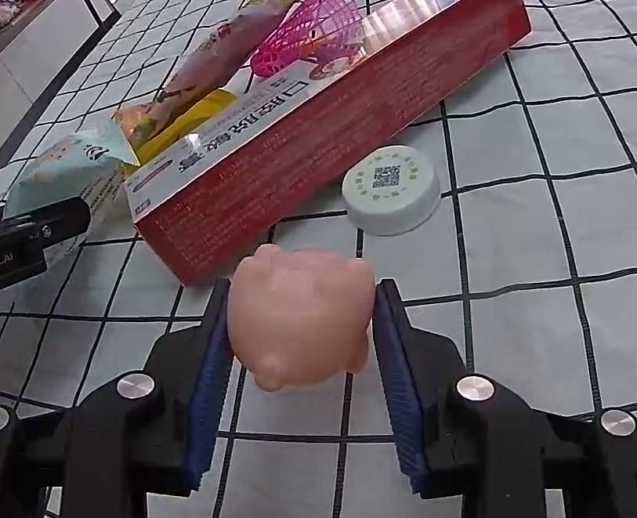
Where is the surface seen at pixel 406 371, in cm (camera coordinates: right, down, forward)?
(1.6, 2.1, 8.6)

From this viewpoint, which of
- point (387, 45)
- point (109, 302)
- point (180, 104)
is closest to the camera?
point (387, 45)

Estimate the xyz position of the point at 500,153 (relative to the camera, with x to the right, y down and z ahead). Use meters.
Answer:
(0.076, -0.042, 0.187)

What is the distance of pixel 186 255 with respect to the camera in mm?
183

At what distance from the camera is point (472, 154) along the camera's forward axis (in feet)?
0.630

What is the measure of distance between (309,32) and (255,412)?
181 mm

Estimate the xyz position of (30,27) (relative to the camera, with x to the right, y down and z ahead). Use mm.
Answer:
(-828, -629, 1075)

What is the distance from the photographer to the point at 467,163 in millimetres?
190

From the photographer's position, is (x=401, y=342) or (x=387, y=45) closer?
(x=401, y=342)

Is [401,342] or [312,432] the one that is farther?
[312,432]

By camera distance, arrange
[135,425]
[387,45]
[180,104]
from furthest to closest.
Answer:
1. [180,104]
2. [387,45]
3. [135,425]

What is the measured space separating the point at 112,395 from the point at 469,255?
0.423 ft

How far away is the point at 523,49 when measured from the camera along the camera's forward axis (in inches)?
8.63

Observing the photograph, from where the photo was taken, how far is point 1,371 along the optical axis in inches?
8.07

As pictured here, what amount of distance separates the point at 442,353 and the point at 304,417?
7.5 cm

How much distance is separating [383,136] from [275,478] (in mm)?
140

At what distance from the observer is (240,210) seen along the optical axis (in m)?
0.185

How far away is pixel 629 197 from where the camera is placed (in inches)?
6.05

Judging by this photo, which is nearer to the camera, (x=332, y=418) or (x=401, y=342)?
(x=401, y=342)

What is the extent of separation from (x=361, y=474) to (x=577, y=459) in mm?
79

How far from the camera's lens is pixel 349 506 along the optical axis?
0.129 metres

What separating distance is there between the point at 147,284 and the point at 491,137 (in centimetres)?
16.6

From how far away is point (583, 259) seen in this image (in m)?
0.148
